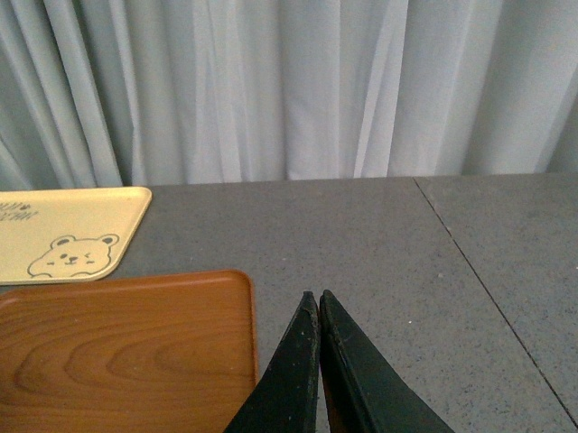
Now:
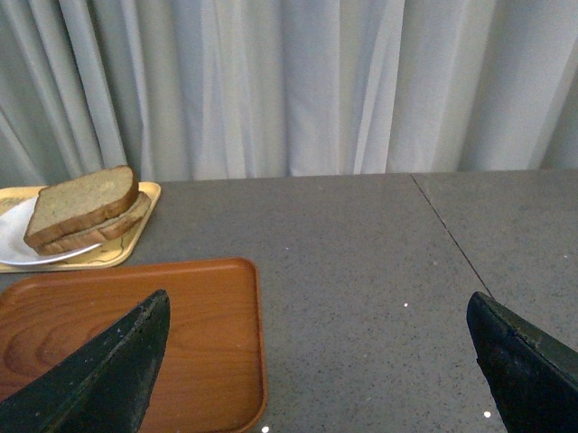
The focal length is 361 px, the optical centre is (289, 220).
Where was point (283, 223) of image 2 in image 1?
[280, 231]
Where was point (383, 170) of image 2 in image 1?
[384, 174]
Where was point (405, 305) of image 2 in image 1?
[410, 322]
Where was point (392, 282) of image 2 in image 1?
[395, 297]
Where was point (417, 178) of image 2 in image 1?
[420, 182]
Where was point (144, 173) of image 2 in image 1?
[135, 177]
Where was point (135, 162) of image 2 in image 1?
[125, 165]
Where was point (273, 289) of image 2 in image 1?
[269, 304]
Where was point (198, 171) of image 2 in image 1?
[191, 175]
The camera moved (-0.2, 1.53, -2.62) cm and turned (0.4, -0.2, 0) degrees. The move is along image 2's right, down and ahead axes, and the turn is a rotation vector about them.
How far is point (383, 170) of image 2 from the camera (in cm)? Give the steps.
Same point in image 1: (384, 174)
Lens distortion: small
Corrected for the turn = (384, 174) rotated by (-0.4, 0.2, 0) degrees = (385, 177)
Shift in y = 177 − 170 = 7 px, too small to triangulate
Estimated depth ≈ 68.1 cm
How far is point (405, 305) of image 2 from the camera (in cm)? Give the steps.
Same point in image 1: (410, 322)
Lens distortion: small
Corrected for the turn = (410, 322) rotated by (-0.4, 0.2, 0) degrees = (412, 325)
Shift in y = 325 − 305 = 20 px
Pixels from centre = 325 − 220 = 105 px
Depth = (focal length × move down − pixels from centre × move ahead) / shift = (361 × 1.53 − 105 × (-2.62)) / 20 = (552.33 − (-275.1)) / 20 = 827.43 / 20 = 41.4 cm
